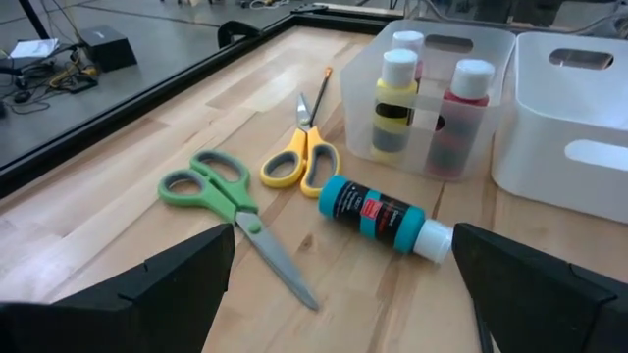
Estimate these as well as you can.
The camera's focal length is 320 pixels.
- Does the TCP fall short of the teal bottle seen at column 381, row 212 after 60 mm along its heading? True or false?
- true
- In the left-right direction, how far is the teal bottle seen at column 381, row 212 from the fingers? (in mm)
- The sideways correction needed to align the end effector with the teal bottle seen at column 381, row 212 is 36 mm right.
